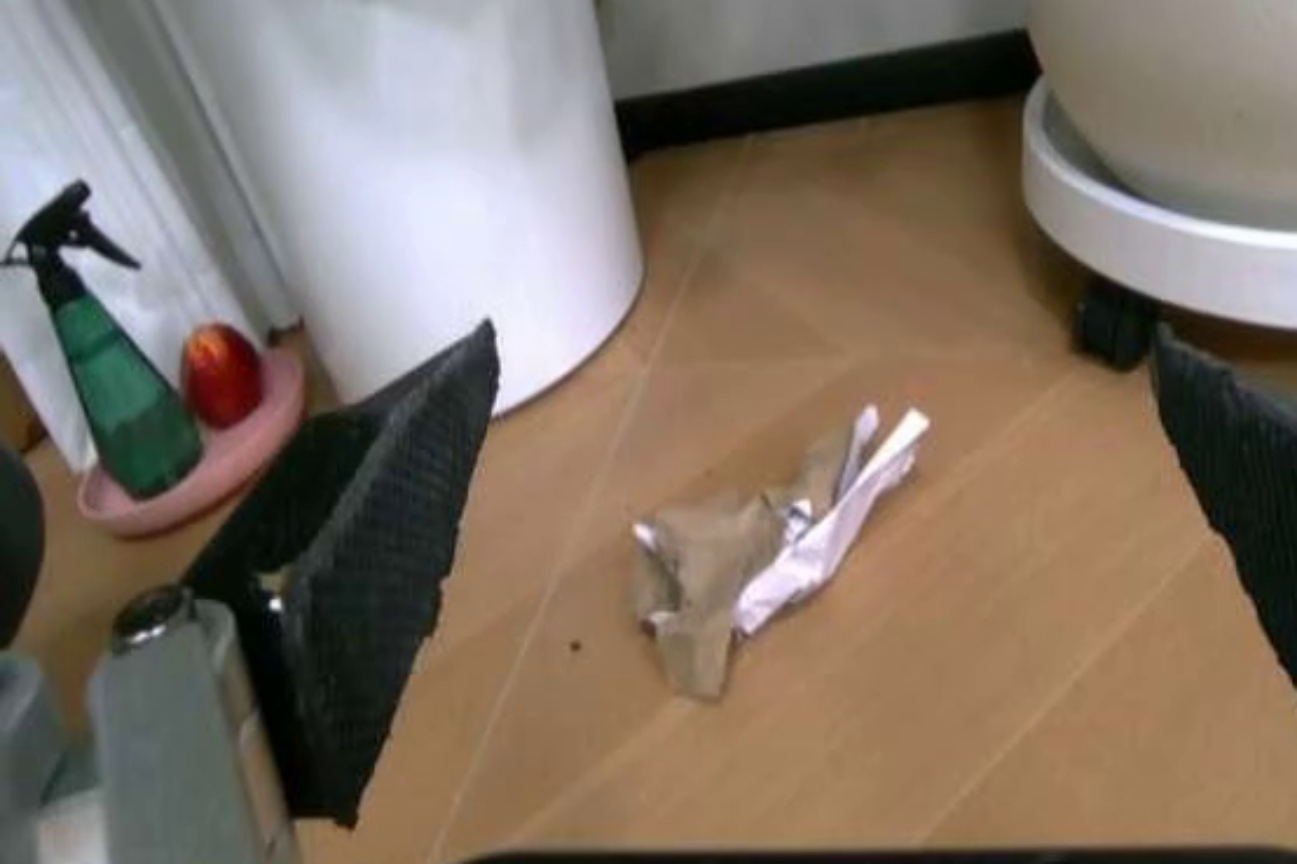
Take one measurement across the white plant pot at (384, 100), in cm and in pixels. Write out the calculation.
Actual span ≈ 32.8 cm
Edge pixels: (221, 135), (599, 56)
Apparent span = sqrt((599 - 221)^2 + (135 - 56)^2) = 386 px
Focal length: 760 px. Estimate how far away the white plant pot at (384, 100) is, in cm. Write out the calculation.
Depth = focal length * actual span / apparent span = 760 * 32.8 / 386 = 64.6 cm
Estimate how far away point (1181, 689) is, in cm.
40.7
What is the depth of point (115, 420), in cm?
72.6
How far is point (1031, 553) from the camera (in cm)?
48.9
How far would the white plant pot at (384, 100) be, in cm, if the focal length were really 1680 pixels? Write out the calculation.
Depth = focal length * actual span / apparent span = 1680 * 32.8 / 386 = 142.8 cm
